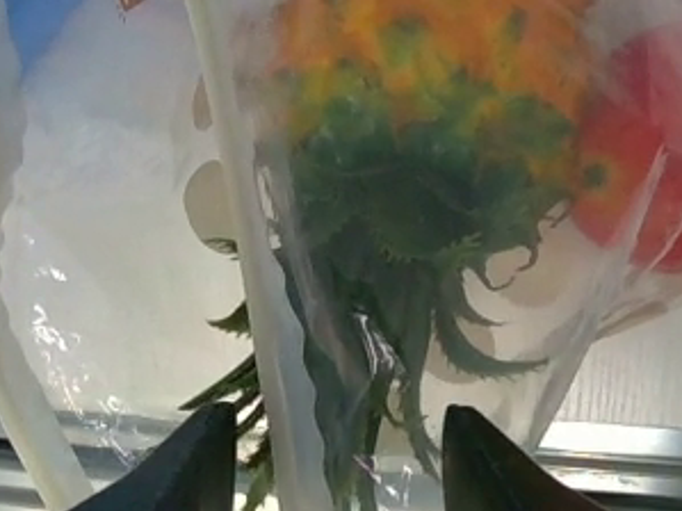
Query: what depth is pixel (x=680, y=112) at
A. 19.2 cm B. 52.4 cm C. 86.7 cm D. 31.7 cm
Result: D
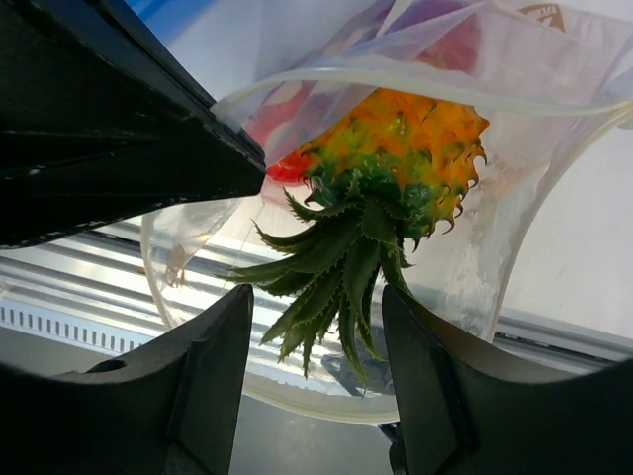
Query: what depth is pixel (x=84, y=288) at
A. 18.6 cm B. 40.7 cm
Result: B
